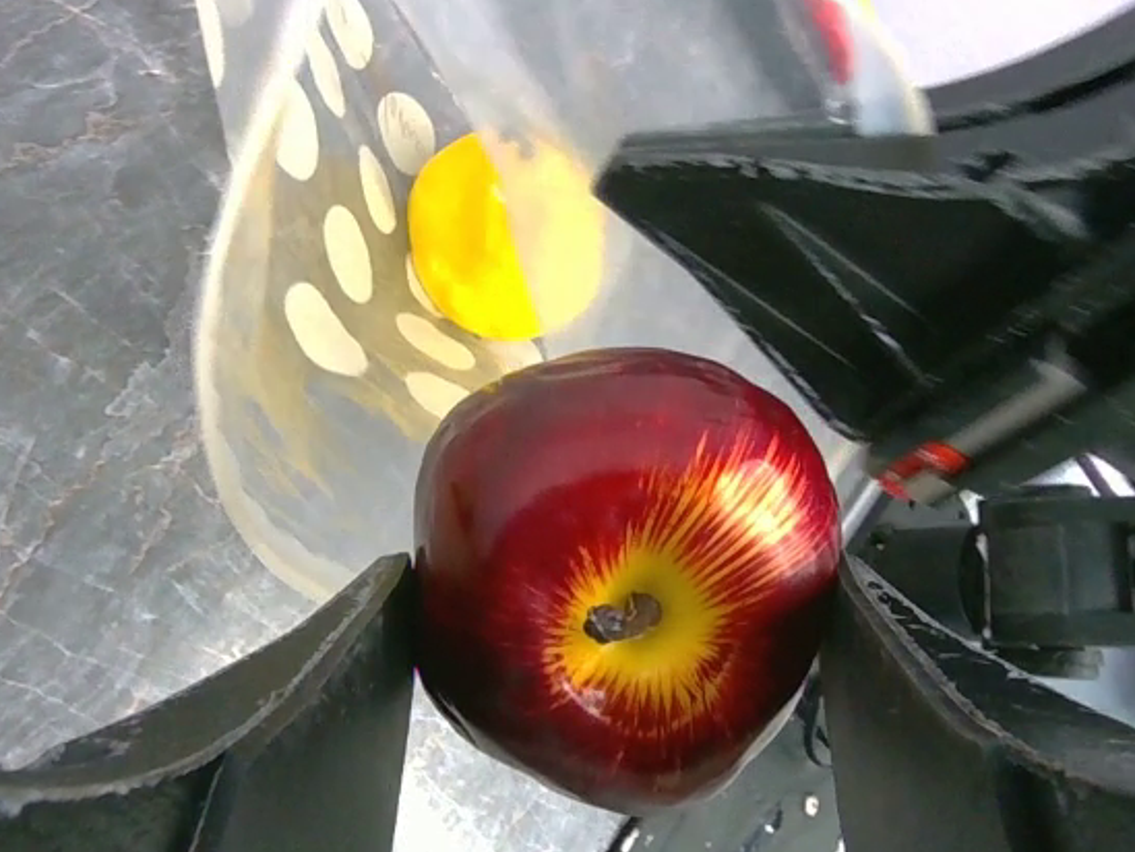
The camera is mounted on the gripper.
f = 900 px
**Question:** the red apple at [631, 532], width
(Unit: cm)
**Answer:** About 5.8 cm.

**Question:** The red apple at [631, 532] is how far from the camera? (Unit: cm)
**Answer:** About 11.6 cm.

